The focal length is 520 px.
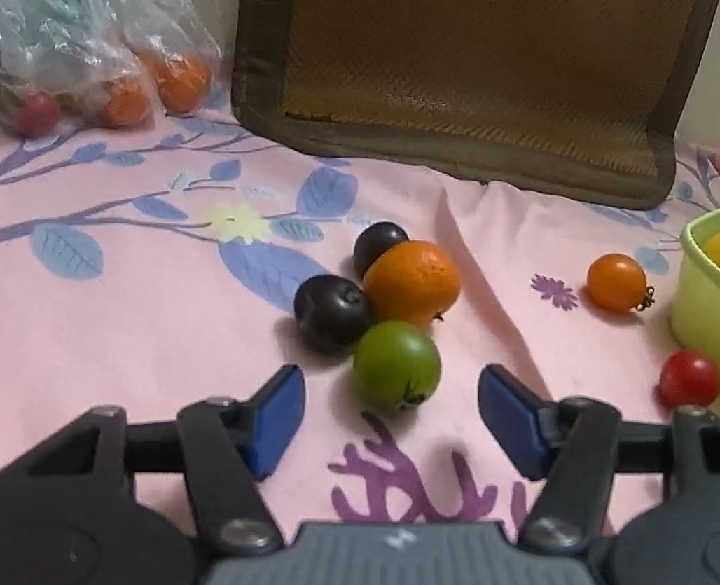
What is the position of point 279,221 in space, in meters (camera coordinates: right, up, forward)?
(-0.037, 0.032, 0.236)

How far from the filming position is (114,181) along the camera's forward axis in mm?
230

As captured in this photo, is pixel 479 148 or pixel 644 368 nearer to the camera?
pixel 644 368

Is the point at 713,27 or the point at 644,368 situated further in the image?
the point at 713,27

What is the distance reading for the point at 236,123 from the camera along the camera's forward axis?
313mm

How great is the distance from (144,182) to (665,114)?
42.1 cm

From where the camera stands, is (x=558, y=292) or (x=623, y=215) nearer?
(x=558, y=292)

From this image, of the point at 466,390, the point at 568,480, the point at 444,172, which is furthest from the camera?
the point at 444,172

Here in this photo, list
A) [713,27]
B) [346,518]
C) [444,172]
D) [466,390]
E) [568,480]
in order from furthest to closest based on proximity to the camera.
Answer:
[713,27] > [444,172] > [466,390] > [346,518] > [568,480]

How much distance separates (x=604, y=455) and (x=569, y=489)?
0.015 meters

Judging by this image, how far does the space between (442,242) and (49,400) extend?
182 mm

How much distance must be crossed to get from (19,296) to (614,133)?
0.431 metres

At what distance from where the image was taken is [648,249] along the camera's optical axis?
0.315 metres

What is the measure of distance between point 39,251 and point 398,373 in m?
0.148

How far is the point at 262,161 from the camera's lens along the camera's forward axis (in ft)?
0.903

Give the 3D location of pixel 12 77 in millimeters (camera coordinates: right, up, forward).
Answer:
(-193, 111, 221)

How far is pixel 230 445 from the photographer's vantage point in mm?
89

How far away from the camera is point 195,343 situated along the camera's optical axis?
0.563ft

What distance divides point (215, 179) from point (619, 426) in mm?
219

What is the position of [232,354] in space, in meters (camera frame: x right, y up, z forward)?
(-0.043, -0.021, 0.173)

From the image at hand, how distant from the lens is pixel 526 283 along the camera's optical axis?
0.244 m

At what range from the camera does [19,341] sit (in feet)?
0.489

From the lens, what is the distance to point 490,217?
279 mm
